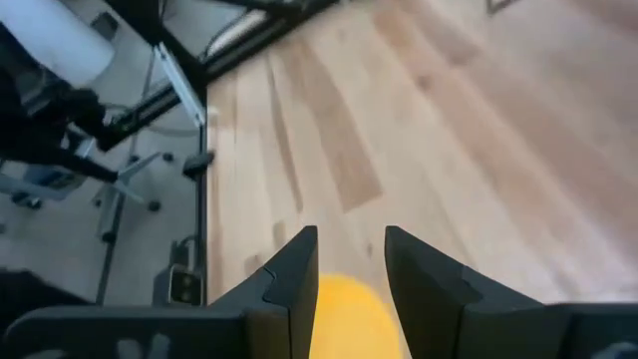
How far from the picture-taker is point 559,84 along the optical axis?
12.04 inches

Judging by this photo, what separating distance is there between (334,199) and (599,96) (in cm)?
26.1

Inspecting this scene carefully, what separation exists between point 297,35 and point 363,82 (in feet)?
0.708

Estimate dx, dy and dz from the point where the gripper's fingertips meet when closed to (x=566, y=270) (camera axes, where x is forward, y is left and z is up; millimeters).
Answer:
(123, -168, -46)

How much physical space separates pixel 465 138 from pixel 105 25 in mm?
5271

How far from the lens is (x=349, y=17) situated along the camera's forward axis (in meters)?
0.530

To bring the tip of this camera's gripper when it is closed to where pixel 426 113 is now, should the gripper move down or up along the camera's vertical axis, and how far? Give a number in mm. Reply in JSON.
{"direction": "up", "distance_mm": 95}

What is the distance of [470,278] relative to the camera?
6.8 centimetres

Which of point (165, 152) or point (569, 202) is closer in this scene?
point (569, 202)

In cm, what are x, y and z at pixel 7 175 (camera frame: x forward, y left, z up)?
(163.7, 159.5, 3.5)

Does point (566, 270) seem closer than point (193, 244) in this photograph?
Yes

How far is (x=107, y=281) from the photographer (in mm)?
1857

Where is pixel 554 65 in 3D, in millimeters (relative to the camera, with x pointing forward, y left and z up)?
(318, -232, 115)

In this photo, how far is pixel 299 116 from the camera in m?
0.460

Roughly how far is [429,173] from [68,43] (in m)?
4.320

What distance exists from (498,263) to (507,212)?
0.045 metres

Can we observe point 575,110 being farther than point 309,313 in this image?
Yes

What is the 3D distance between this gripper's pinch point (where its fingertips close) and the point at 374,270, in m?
0.202

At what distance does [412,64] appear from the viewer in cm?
41.0

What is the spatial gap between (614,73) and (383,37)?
27.0 centimetres

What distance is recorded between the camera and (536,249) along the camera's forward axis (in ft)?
0.810

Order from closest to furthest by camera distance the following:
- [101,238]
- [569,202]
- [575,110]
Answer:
[569,202]
[575,110]
[101,238]

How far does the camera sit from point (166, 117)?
0.671 m

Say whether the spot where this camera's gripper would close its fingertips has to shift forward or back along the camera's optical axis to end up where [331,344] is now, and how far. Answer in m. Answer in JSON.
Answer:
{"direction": "forward", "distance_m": 0.168}

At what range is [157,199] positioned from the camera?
2.046 meters

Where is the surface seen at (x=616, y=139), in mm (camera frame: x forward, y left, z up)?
(260, -240, 35)

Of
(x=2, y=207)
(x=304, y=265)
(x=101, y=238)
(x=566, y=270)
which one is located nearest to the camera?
(x=304, y=265)
